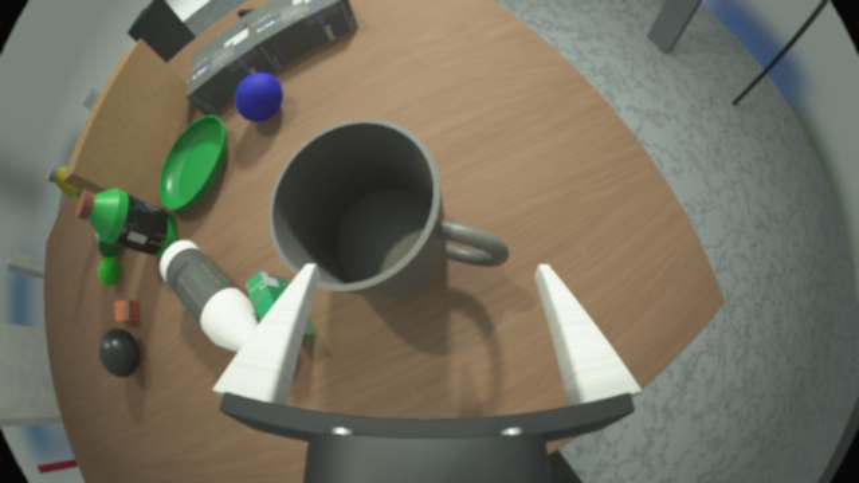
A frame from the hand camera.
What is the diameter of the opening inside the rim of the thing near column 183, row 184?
Around 12 centimeters.

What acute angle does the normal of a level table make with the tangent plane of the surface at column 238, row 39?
Around 90 degrees.

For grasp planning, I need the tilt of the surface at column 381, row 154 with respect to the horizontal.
Around 90 degrees.

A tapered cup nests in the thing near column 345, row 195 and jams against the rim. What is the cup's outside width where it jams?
Around 9 centimeters.

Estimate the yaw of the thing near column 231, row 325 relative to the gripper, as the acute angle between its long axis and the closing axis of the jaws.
Around 29 degrees.

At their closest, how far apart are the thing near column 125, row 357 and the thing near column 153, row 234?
Around 11 centimeters.

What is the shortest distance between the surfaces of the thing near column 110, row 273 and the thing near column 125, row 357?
Around 8 centimeters.

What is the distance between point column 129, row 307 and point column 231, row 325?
Around 25 centimeters.

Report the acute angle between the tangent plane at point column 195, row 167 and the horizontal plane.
Around 0 degrees.

